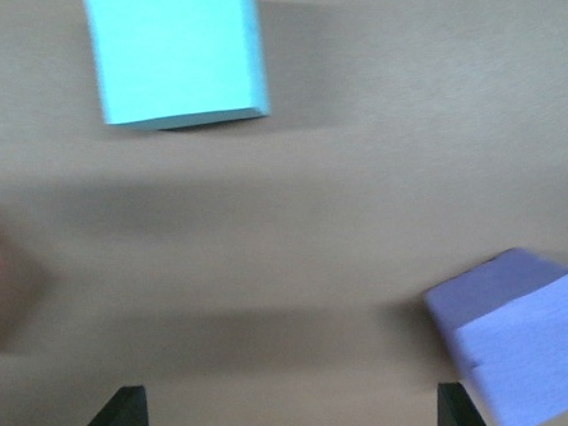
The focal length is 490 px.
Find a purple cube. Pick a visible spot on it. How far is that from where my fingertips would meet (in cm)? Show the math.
Where the fingertips would meet: pixel (294, 392), depth ≈ 16.4 cm
Purple cube: pixel (527, 337), depth ≈ 22.0 cm
Forward = object depth - fingertip depth = 22.0 - 16.4 = 5.6 cm
Right of the fingertips ≈ 10.1 cm
Down from the fingertips ≈ -0.4 cm
Straight-line distance = √(forward² + right² + down²) = √(5.6² + 10.1² + (-0.4)²) = 11.6 cm
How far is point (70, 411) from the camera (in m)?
0.27
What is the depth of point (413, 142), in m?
0.26
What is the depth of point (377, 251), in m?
0.27
